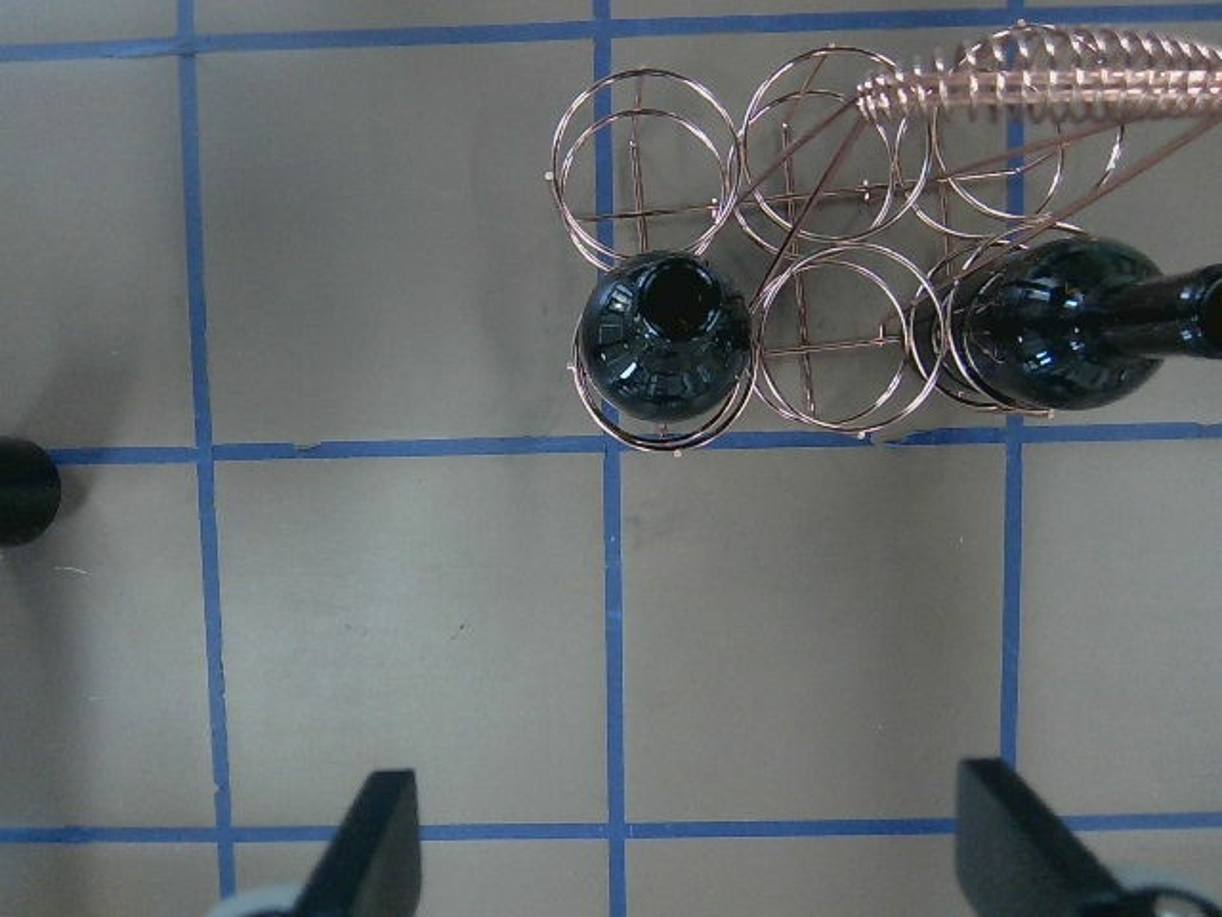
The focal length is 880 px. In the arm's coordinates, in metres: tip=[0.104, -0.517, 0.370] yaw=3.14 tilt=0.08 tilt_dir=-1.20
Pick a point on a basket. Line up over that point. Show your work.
Basket: at (821, 365)
Going straight down, the gripper lands at: (655, 542)
Error right in the picture ≈ 0.100 m
Error up in the picture ≈ 0.103 m
Picture right, in the arm's axes = (cos(yaw), sin(yaw)) = (cos(3.14), sin(3.14)) = (-1.000, 0.002)
Picture up, in the arm's axes = (-sin(yaw), cos(yaw)) = (-0.002, -1.000)
Move = error right * picture right + error up * picture up = 0.100 * (-1.000, 0.002) + 0.103 * (-0.002, -1.000) = (-0.100, -0.103) m
Target = tip + move = (0.104, -0.517) + (-0.100, -0.103) = (0.004, -0.620) m
Distance to move = sqrt((-0.100)^2 + (-0.103)^2) = 0.144 m
Lined up already (within 0.02 m)? 0.144 >= 0.02, so no
